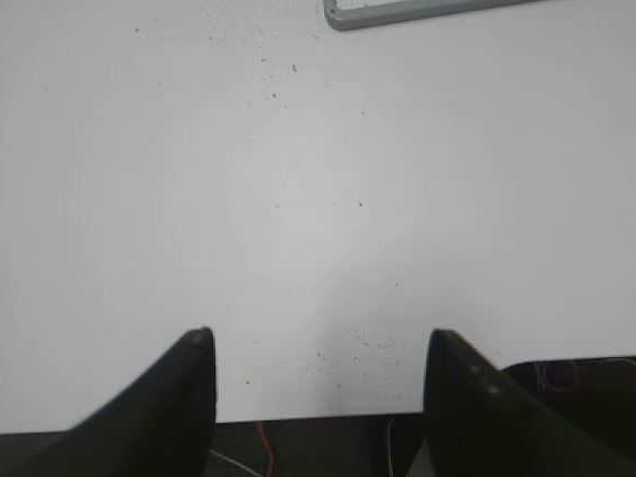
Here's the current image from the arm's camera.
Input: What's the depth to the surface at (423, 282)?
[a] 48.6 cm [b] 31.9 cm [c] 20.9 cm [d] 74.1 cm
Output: b
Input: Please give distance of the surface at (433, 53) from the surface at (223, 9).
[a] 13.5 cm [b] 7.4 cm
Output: a
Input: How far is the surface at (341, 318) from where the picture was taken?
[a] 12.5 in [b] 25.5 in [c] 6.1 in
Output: a
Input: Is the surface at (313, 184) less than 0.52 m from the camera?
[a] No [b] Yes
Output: b
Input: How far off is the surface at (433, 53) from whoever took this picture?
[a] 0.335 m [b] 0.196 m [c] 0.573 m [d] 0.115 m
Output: a
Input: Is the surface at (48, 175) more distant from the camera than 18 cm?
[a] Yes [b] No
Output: a
